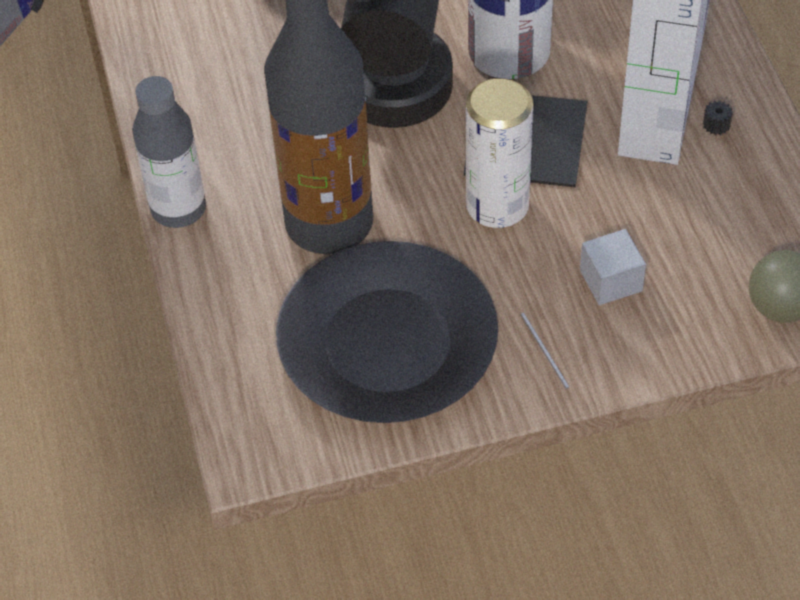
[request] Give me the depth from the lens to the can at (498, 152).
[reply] 4.7 feet.
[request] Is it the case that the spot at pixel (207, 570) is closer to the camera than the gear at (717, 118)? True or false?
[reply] False.
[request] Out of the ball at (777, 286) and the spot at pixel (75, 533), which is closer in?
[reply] The ball at (777, 286).
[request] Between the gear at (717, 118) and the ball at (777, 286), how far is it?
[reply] 0.7 feet.
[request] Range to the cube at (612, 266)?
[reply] 4.7 feet.
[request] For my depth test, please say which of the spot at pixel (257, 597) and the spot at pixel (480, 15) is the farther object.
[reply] The spot at pixel (257, 597).
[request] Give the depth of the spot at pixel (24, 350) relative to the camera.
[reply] 7.8 feet.
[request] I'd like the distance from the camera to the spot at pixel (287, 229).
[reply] 5.0 feet.
